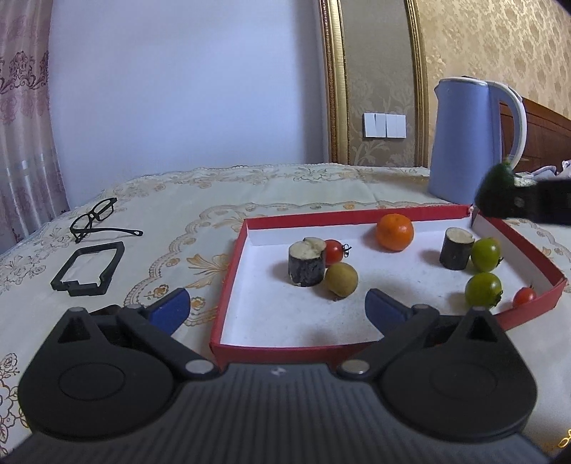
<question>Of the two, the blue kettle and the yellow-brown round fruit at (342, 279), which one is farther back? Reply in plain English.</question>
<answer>Of the blue kettle and the yellow-brown round fruit at (342, 279), the camera is farther from the blue kettle.</answer>
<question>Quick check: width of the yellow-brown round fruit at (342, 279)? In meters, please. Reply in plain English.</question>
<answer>Side to side, the width of the yellow-brown round fruit at (342, 279) is about 0.029 metres.</answer>
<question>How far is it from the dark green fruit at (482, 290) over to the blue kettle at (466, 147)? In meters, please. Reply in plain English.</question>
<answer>A straight line from the dark green fruit at (482, 290) to the blue kettle at (466, 147) would be 0.315 metres long.</answer>
